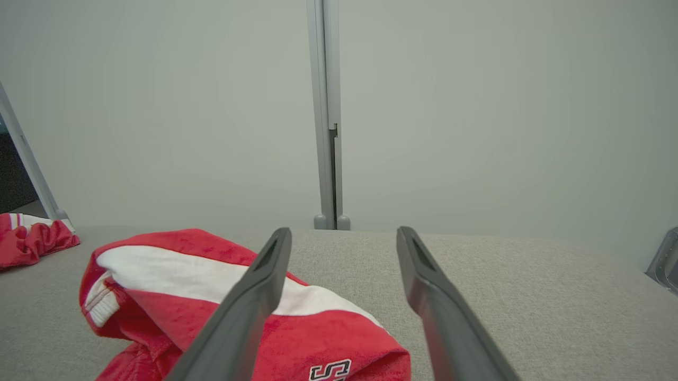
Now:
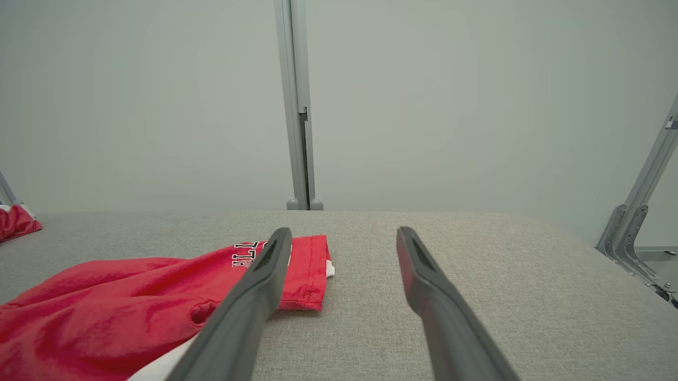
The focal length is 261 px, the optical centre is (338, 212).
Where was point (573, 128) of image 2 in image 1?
[622, 145]
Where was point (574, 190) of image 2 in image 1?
[623, 211]
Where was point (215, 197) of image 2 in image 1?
[243, 211]
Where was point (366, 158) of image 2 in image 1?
[396, 175]
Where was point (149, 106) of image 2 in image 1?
[184, 122]
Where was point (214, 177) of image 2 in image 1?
[243, 191]
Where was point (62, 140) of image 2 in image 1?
[102, 154]
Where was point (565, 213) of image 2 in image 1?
[612, 235]
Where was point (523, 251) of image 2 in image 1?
[580, 286]
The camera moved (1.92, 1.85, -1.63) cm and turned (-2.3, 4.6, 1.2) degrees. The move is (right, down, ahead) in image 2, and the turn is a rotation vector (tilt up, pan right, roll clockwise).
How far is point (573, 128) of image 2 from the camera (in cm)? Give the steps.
In image 1: (622, 145)
Lens distortion: too large to triangulate
Depth ~ 66.8 cm
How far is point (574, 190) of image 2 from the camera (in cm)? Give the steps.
In image 1: (623, 211)
Lens distortion: too large to triangulate
Depth ~ 74.2 cm
